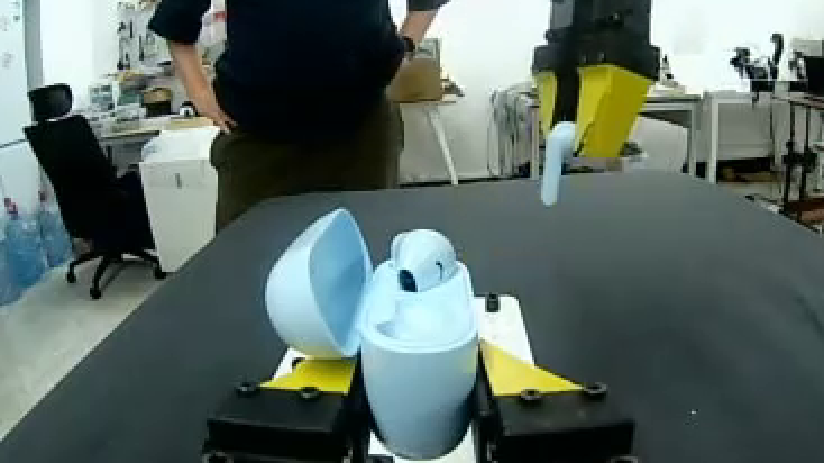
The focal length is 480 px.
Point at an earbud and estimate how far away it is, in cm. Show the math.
Location: (423, 252)
Edges: (393, 269), (452, 247)
Size in pixels = √((452 − 393)² + (269 − 247)²) = 63 px
Actual size ≈ 1.5 cm
Depth = focal length × actual size / size in pixels = 480 × 1.5 / 63 = 11.4 cm
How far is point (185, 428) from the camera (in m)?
0.220
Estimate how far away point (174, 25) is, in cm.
87.9
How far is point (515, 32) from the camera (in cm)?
297.8
